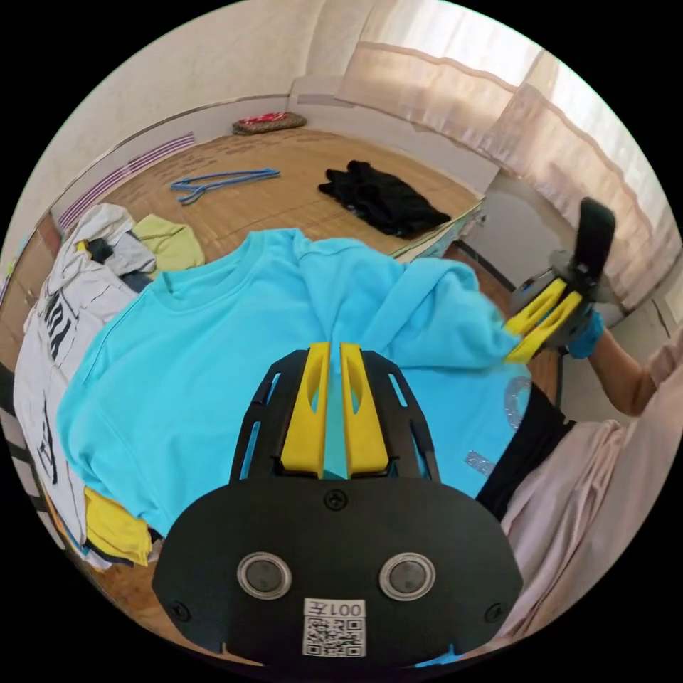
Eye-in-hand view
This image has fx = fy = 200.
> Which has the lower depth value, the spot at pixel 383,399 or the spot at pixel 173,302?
the spot at pixel 383,399
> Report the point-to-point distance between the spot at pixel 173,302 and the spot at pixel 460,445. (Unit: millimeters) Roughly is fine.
513 millimetres
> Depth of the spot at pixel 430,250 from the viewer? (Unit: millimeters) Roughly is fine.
545 millimetres
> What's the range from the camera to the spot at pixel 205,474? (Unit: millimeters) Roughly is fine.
192 millimetres
